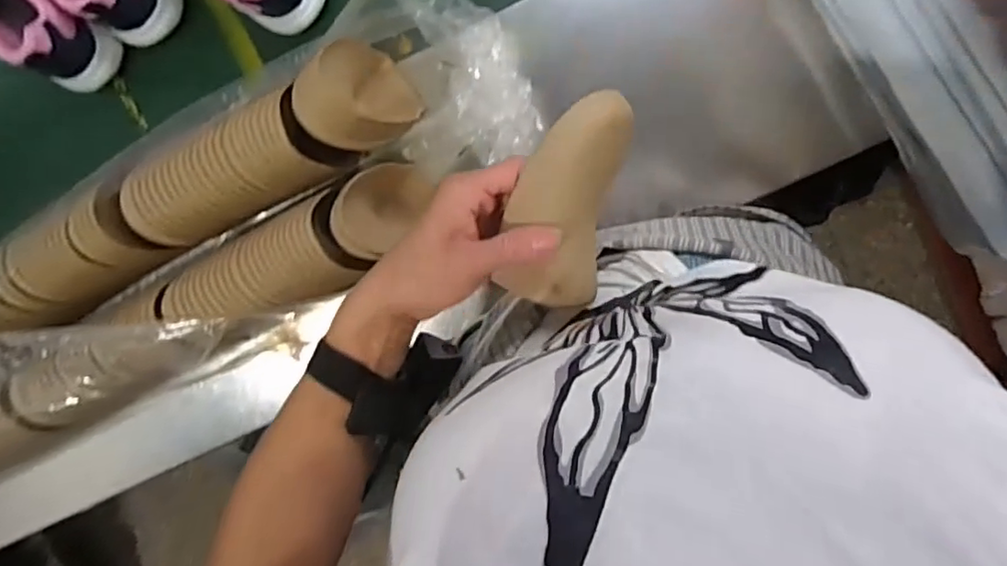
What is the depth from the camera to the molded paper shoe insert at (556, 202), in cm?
36.4
